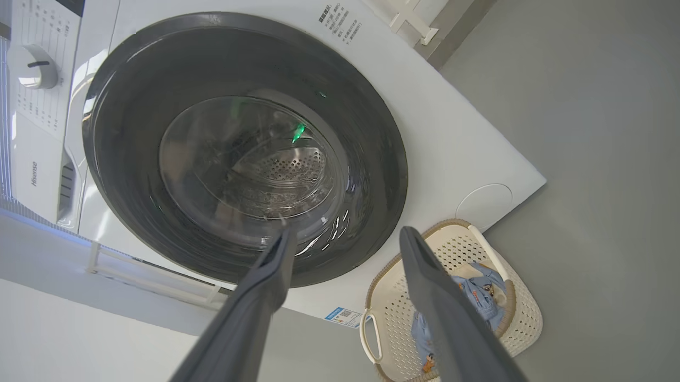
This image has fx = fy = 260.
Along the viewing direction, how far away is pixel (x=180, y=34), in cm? 27.8
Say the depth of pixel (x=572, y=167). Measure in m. 0.456
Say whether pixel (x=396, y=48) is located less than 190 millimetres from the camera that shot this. No.
